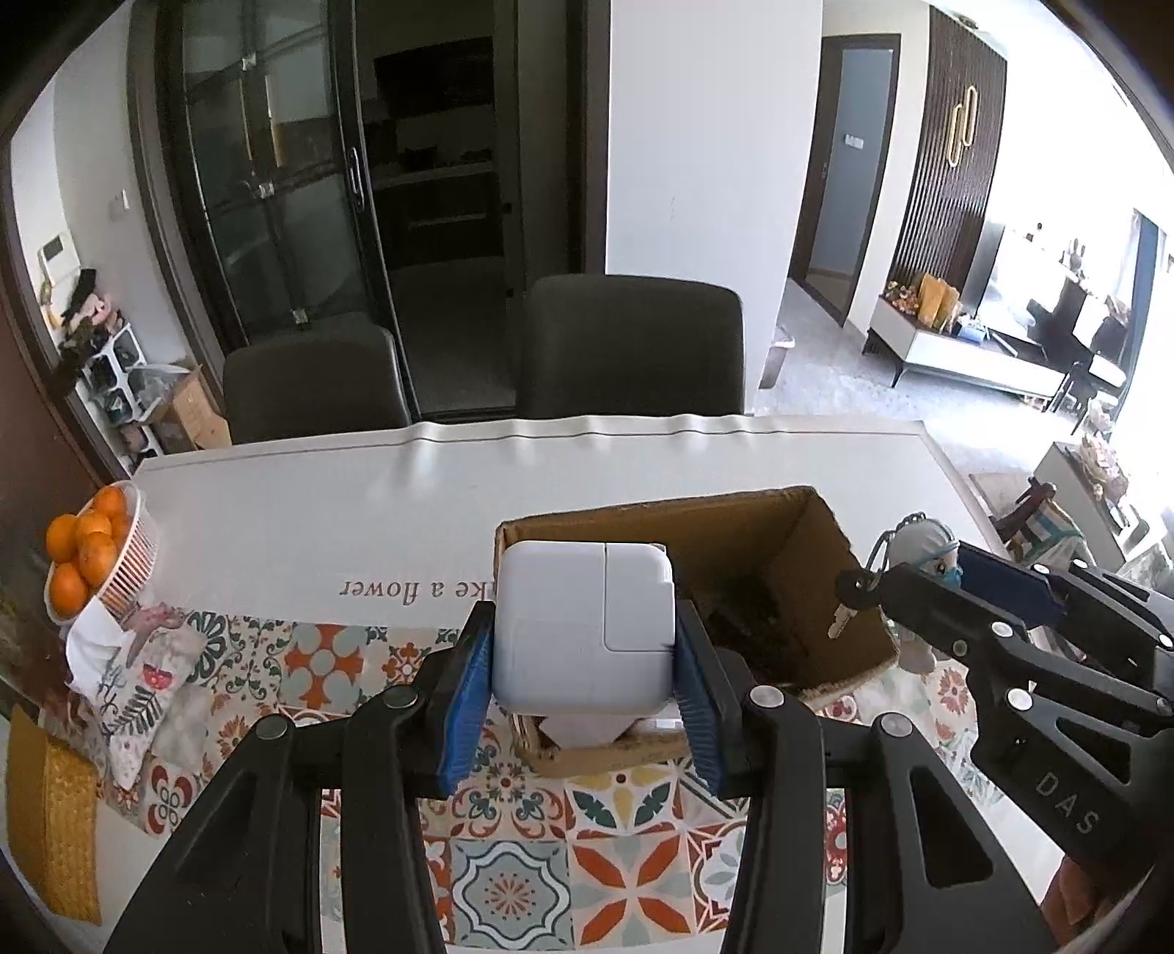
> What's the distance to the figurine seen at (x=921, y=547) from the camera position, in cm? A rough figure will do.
approximately 11 centimeters
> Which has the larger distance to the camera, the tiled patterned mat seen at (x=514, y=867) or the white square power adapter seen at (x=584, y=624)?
the tiled patterned mat
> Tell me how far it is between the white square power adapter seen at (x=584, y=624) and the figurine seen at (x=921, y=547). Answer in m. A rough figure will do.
approximately 0.11 meters
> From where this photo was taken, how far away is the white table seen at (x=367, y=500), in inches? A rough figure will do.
approximately 20 inches
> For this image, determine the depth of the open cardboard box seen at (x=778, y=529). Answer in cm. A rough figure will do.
approximately 34 centimeters
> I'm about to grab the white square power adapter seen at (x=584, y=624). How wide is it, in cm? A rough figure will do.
approximately 4 centimeters
